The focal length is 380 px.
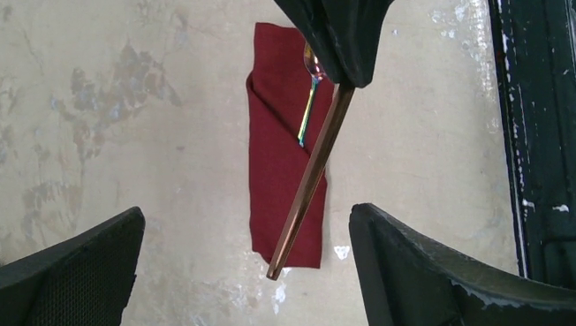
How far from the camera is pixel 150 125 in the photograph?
0.484m

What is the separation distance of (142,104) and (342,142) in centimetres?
26.1

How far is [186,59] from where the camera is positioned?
47.1 centimetres

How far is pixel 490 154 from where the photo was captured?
0.405m

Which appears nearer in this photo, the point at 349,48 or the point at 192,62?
the point at 349,48

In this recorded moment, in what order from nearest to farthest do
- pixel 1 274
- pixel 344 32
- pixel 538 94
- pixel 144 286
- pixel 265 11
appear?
pixel 1 274
pixel 344 32
pixel 538 94
pixel 265 11
pixel 144 286

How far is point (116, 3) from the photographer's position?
1.605 feet

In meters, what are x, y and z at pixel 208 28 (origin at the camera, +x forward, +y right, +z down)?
(0.464, -0.100, -0.168)

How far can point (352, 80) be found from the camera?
17.5cm

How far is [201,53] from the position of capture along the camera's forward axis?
46.7cm

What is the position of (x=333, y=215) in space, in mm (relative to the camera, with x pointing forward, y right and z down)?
(440, 51, 59)

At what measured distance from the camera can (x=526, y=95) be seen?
39.4 cm

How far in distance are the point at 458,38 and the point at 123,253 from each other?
407 mm

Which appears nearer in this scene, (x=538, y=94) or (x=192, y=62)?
(x=538, y=94)

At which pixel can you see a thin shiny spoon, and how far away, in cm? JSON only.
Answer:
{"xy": [308, 111], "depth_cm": 42.5}

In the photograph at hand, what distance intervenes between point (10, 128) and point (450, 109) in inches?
23.22

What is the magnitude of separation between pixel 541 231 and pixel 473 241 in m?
0.064

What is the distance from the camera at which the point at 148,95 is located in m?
0.483
